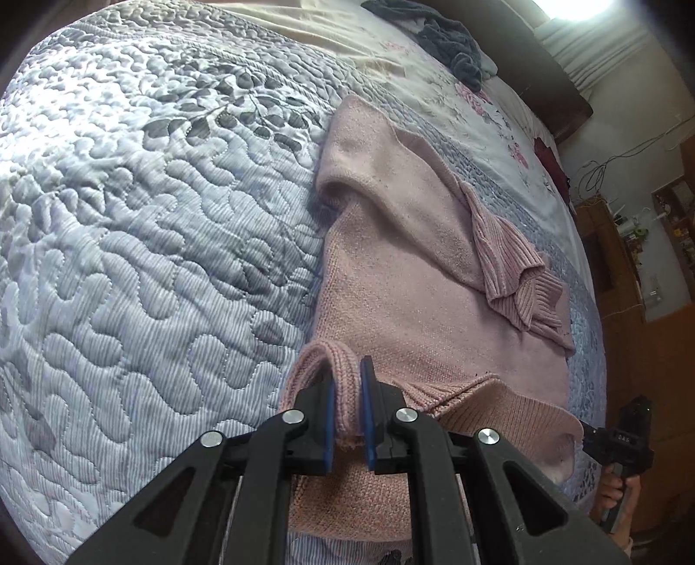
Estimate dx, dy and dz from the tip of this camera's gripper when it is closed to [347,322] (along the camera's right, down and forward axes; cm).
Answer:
(0.0, -1.9, 2.9)

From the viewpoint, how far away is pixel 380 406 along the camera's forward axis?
0.280ft

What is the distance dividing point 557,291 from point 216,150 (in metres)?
0.51

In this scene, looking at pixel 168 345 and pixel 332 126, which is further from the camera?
pixel 332 126

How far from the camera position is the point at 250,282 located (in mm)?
143

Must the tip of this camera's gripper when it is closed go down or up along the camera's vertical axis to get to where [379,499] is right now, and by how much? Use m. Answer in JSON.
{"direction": "down", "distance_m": 0.085}

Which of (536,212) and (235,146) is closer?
(235,146)

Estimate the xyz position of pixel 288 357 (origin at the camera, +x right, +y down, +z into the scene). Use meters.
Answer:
(-0.033, 0.035, 0.146)

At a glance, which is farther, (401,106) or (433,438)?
(401,106)

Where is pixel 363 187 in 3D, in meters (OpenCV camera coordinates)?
(0.012, -0.080, 0.186)

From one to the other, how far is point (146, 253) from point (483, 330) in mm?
294

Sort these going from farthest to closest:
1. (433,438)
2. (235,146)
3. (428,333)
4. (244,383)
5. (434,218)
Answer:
(434,218) → (428,333) → (235,146) → (244,383) → (433,438)

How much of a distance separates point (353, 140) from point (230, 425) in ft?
0.80

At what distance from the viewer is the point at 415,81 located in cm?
44.5

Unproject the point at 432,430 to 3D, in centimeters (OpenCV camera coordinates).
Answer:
(2.6, 4.0, 7.0)

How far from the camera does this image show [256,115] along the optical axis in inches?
7.17

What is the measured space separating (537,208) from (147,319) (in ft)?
2.56

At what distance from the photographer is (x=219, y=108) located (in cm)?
15.9

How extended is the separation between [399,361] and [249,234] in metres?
0.13

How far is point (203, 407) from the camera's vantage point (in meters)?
0.11

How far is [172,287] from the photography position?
0.372 ft

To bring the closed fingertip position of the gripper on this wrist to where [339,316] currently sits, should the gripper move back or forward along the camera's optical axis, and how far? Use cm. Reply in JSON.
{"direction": "forward", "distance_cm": 2.7}

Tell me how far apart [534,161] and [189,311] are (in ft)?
3.78

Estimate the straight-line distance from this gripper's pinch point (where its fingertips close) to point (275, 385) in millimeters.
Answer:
42

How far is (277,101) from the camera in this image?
0.655 ft

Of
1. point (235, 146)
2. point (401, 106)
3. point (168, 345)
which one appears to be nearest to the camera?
point (168, 345)

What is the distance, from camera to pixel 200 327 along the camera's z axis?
117mm
